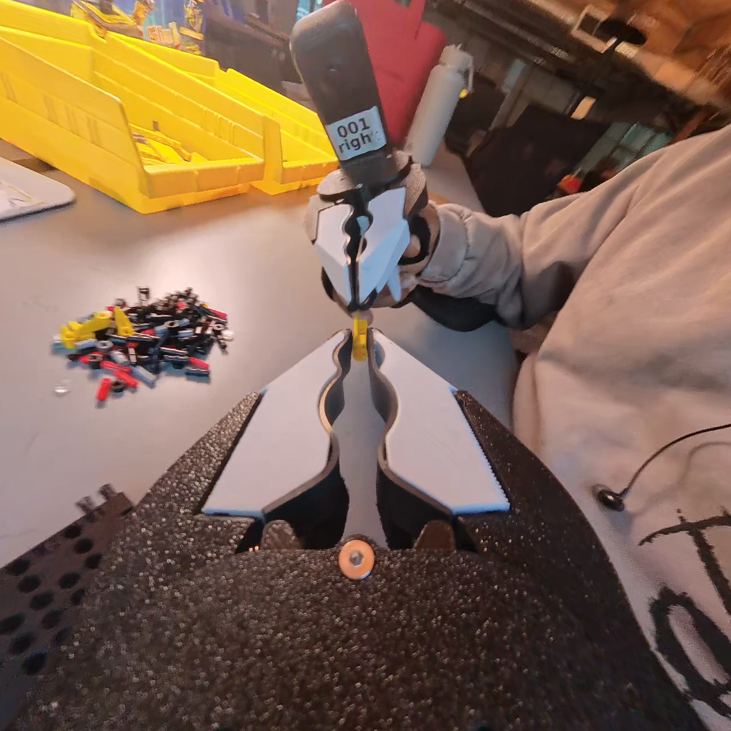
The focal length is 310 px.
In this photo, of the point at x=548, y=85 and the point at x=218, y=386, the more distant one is the point at x=548, y=85.
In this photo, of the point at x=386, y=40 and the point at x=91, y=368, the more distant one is the point at x=386, y=40.
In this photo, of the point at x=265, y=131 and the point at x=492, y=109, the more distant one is the point at x=492, y=109.
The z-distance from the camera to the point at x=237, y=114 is 426 mm.
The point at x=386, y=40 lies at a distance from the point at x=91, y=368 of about 1069 mm.
